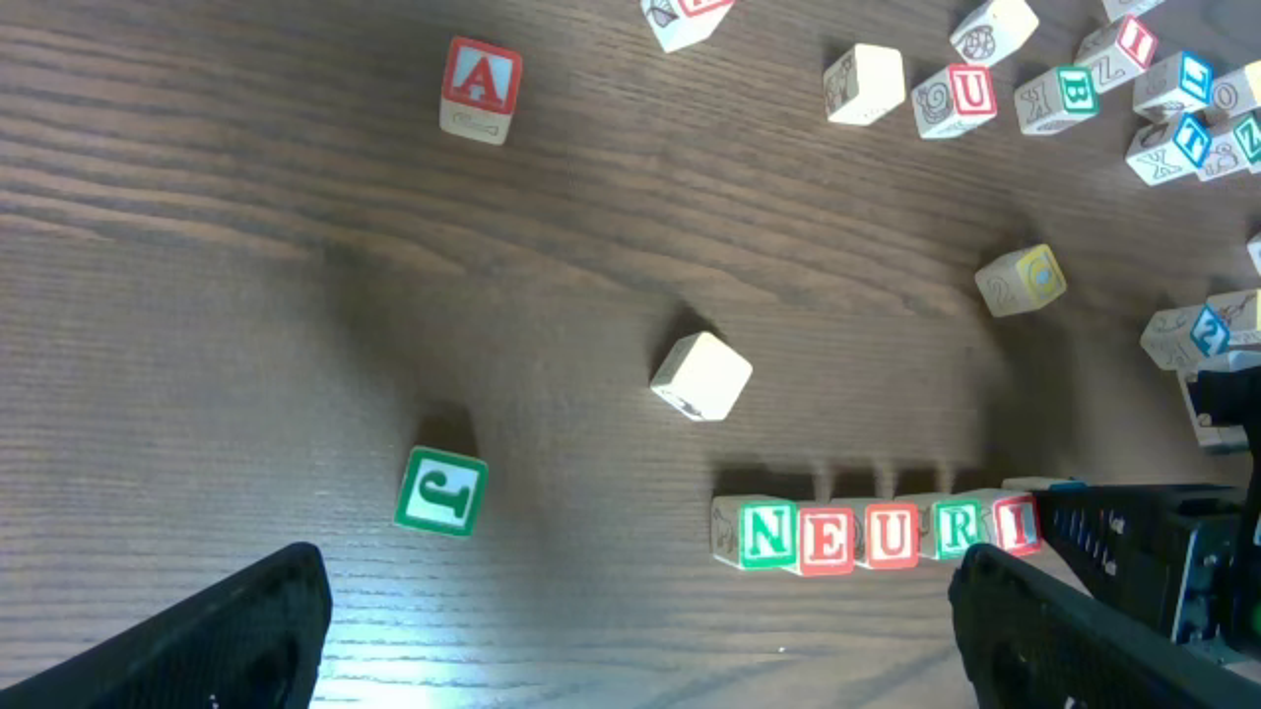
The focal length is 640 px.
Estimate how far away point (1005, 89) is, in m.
0.407
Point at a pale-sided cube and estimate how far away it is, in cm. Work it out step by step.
Location: (863, 79)
Opposite edges: (824, 84), (905, 84)
Size in the image = 905 − 824 = 81 px
Physical size ≈ 4.2 cm
Depth = focal length × physical size ÷ size in the image = 640 × 4.2 ÷ 81 = 33.2 cm
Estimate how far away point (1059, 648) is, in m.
0.073
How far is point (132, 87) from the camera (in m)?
0.256
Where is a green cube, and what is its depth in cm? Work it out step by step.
Location: (444, 481)
Opposite edges: (404, 484), (481, 501)
Size in the image = √((481 − 404)² + (501 − 484)²) = 79 px
Physical size ≈ 3.0 cm
Depth = focal length × physical size ÷ size in the image = 640 × 3.0 ÷ 79 = 24.3 cm
